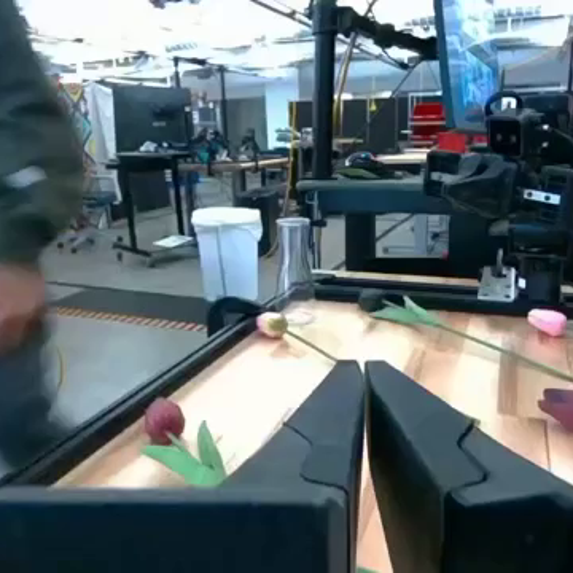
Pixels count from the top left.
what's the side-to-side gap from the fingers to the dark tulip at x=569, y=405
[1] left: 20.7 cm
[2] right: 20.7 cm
[2] right: 20.7 cm
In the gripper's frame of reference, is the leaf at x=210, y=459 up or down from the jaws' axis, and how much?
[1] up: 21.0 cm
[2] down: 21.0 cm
[2] down: 21.0 cm
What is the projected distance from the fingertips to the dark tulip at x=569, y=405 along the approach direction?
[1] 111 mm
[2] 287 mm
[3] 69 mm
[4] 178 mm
[2] 287 mm
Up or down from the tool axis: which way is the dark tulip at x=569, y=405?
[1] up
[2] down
[2] down
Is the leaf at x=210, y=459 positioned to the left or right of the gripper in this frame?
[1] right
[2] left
[2] left
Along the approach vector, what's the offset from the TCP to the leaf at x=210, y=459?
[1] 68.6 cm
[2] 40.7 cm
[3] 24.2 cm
[3] 24.2 cm
